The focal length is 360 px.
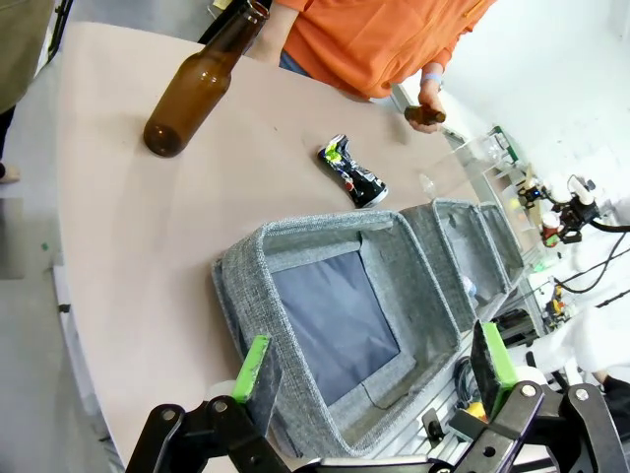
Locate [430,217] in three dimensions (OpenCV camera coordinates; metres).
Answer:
(0.182, -0.039, 0.541)

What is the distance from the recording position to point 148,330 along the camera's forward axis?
28.9cm

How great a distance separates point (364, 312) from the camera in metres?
0.485

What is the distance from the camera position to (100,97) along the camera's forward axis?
13.53 inches

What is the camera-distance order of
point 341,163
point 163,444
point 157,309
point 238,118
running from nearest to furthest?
1. point 163,444
2. point 157,309
3. point 238,118
4. point 341,163

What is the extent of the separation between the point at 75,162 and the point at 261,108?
31.3 centimetres

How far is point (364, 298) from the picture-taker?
1.636 ft

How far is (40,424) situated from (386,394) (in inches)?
39.80

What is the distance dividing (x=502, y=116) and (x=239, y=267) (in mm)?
4217

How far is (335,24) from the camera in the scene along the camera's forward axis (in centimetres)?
64.9

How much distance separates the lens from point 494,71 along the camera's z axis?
3.202 metres

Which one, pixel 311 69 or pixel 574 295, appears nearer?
pixel 311 69

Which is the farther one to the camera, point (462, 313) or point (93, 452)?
point (93, 452)

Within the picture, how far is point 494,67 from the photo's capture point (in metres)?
3.158

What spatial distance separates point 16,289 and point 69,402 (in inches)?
15.44

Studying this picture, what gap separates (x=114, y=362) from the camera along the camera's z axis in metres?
0.256

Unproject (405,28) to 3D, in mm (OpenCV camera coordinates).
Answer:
(196, -463, 662)

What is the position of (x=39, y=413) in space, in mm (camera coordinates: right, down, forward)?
(-818, 510, 742)

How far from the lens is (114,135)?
341 mm

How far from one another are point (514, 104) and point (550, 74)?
0.606 meters

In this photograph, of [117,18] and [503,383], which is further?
[117,18]

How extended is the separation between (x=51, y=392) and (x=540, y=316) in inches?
106.40

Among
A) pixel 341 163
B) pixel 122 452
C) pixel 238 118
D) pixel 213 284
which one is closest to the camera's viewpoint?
pixel 122 452
